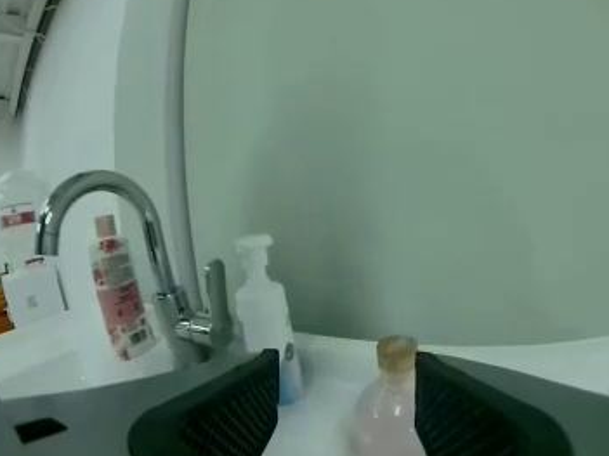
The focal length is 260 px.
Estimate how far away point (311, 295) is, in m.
0.447
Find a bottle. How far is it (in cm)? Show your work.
Location: (261, 299)
Edges: (241, 325), (289, 315)
Size in pixels = sqrt((289 - 241)**2 + (325 - 315)**2) = 49 px
Real size ~ 4.3 cm
Depth = focal length * real size / size in pixels = 260 * 4.3 / 49 = 22.8 cm
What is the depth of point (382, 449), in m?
0.166
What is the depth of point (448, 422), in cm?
7.1
